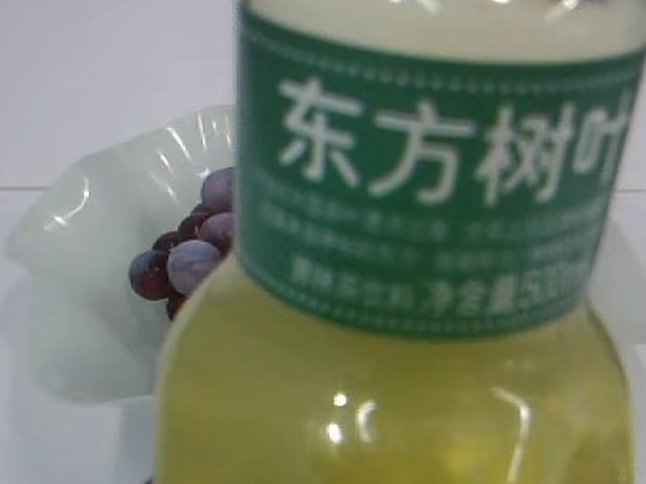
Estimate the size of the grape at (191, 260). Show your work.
Real size ≈ 1.7 cm
Edges: (171, 283), (208, 243)
Size in the image = sqrt((208 - 171)^2 + (283 - 243)^2) = 54 px
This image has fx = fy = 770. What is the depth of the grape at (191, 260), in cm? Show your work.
Distance = focal length * real size / size in the image = 770 * 1.7 / 54 = 24.2 cm
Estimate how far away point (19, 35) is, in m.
0.533
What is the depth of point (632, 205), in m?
0.423
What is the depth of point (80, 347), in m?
0.235
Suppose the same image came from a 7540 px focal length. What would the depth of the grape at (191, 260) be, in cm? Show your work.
Distance = focal length * real size / size in the image = 7540 * 1.7 / 54 = 237.4 cm
